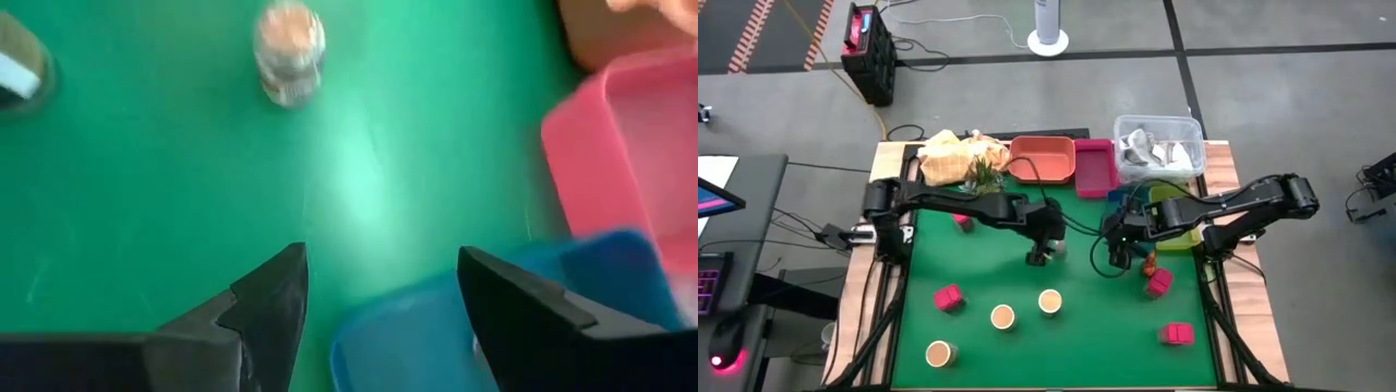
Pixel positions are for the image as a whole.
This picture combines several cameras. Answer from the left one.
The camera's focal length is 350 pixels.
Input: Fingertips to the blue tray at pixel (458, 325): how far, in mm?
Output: 154 mm.
